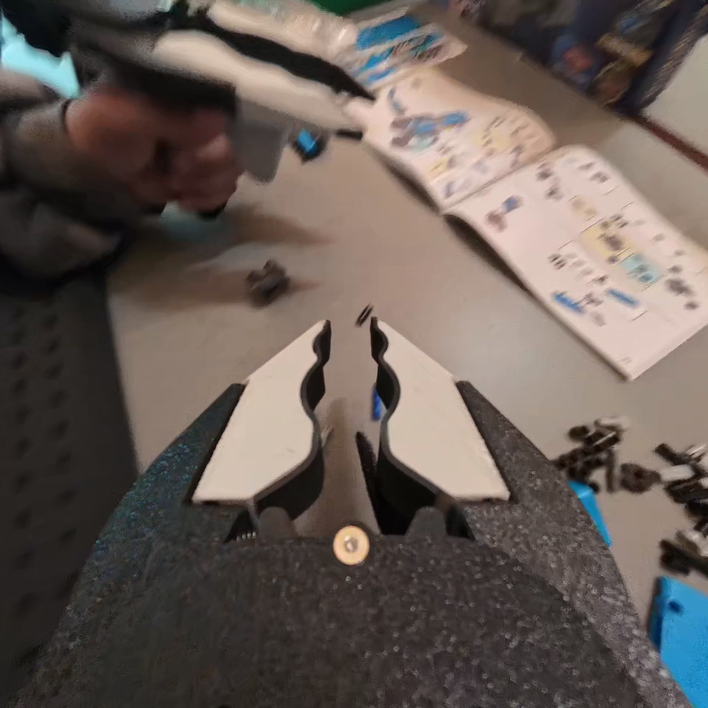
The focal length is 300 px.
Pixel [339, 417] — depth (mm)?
196 millimetres.
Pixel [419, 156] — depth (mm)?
266 millimetres.
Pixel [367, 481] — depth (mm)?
180 millimetres.
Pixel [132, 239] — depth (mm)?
269 millimetres.
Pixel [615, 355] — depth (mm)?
196 millimetres.
